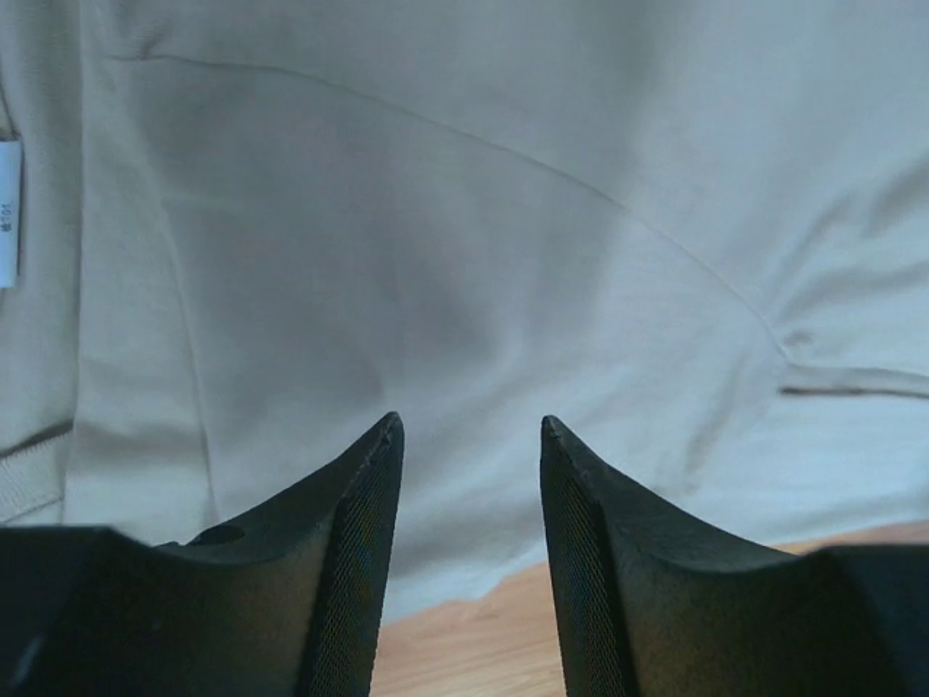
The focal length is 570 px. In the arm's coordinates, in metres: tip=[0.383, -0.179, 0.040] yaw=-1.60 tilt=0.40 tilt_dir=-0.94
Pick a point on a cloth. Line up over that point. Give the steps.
Cloth: pixel (633, 218)
Where the gripper would land: (442, 370)
Offset right in the image: about 0.057 m
Offset up in the image: about 0.042 m
Image right, in the arm's axes = (cos(yaw), sin(yaw)) = (cos(-1.60), sin(-1.60)) = (-0.029, -1.000)
Image up, in the arm's axes = (-sin(yaw), cos(yaw)) = (1.000, -0.029)
Move = offset right * image right + offset up * image up = 0.057 * (-0.029, -1.000) + 0.042 * (1.000, -0.029) = (0.040, -0.058) m
New position = tip + move = (0.383, -0.179) + (0.040, -0.058) = (0.423, -0.237) m
Distance to move = sqrt(0.040^2 + (-0.058)^2) = 0.070 m
Lined up to begin with (within 0.02 m)? 0.070 >= 0.02, so no
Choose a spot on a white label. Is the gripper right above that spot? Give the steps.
White label: pixel (7, 231)
Where the gripper would land: (442, 370)
Offset right in the image: about -0.089 m
Offset up in the image: about 0.057 m
Image right, in the arm's axes = (cos(yaw), sin(yaw)) = (cos(-1.60), sin(-1.60)) = (-0.029, -1.000)
Image up, in the arm's axes = (-sin(yaw), cos(yaw)) = (1.000, -0.029)
Move = offset right * image right + offset up * image up = -0.089 * (-0.029, -1.000) + 0.057 * (1.000, -0.029) = (0.060, 0.087) m
New position = tip + move = (0.383, -0.179) + (0.060, 0.087) = (0.443, -0.092) m
Distance to move = sqrt(0.060^2 + 0.087^2) = 0.106 m
Lined up (within 0.02 m)? 0.106 >= 0.02, so no
